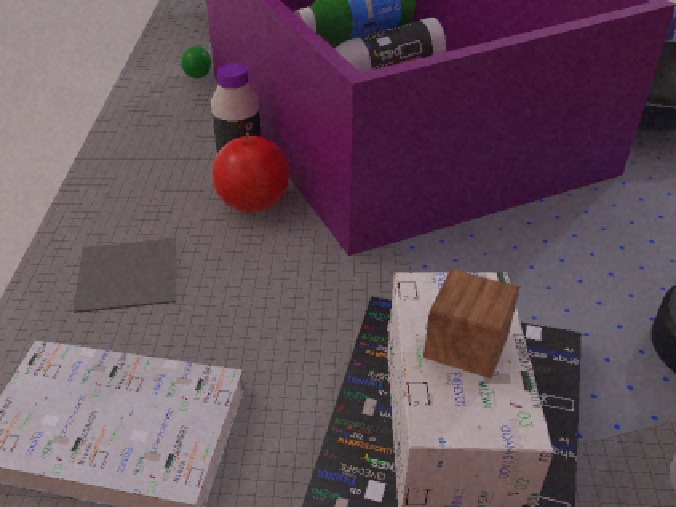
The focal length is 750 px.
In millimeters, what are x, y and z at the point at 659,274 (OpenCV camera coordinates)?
(270, 19, 676)

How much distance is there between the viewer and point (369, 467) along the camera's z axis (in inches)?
19.52

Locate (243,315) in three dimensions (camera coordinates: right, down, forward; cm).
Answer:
(-8.1, 5.3, 63.1)

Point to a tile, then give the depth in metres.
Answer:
(127, 275), 0.667 metres

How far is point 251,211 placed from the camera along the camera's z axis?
0.73m

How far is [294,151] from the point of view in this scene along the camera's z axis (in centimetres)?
75.4

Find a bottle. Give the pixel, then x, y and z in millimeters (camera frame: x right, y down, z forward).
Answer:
(361, 8), at (21, -245, 775)

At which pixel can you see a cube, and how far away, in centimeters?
[470,322], 42.8 centimeters

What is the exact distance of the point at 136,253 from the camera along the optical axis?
2.270 ft

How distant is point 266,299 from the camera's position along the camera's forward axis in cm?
64.7

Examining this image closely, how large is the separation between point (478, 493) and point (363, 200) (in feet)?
0.97

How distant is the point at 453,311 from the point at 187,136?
0.52 meters

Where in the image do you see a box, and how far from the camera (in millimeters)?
(462, 426), 421 millimeters

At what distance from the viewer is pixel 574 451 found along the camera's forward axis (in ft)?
1.68

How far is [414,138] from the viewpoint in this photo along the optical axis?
25.41 inches

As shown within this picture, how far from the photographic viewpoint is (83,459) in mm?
486
